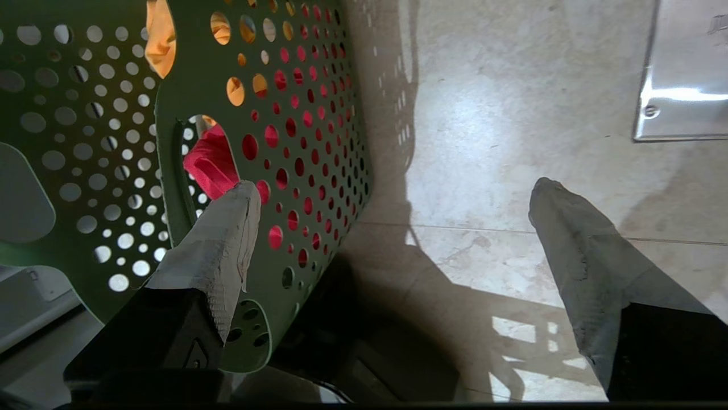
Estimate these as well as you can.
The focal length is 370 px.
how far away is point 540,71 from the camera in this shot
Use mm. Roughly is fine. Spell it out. four hundred twenty-seven millimetres
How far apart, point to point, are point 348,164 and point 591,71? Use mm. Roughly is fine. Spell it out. two hundred ninety-six millimetres
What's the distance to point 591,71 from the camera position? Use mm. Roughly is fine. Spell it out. four hundred seven millimetres
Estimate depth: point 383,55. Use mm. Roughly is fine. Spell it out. four hundred ninety-one millimetres
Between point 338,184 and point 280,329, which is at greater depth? point 338,184
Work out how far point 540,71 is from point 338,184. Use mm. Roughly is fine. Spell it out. two hundred seventy-two millimetres
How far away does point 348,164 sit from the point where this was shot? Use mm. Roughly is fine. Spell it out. four hundred fifty-seven millimetres
